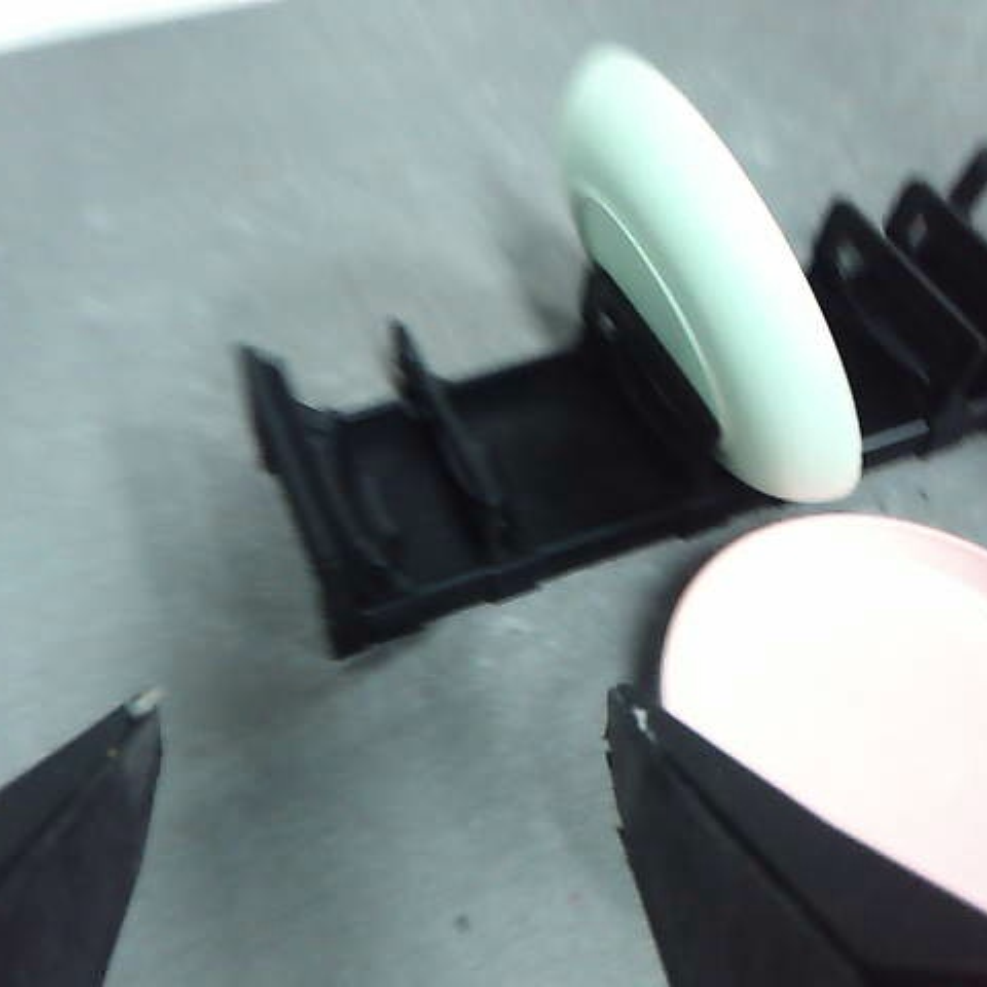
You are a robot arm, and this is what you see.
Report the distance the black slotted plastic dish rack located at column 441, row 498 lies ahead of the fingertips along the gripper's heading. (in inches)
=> approximately 12 inches
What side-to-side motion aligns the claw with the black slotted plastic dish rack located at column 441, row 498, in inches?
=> right 1 inch
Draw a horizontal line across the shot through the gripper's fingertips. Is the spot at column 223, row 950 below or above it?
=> below
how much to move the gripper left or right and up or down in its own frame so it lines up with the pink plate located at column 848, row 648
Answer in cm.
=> right 20 centimeters; down 13 centimeters
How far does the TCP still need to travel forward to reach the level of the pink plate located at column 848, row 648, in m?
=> approximately 0.25 meters
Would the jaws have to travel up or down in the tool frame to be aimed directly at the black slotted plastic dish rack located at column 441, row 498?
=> down
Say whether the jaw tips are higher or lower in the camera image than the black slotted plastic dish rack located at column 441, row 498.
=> lower
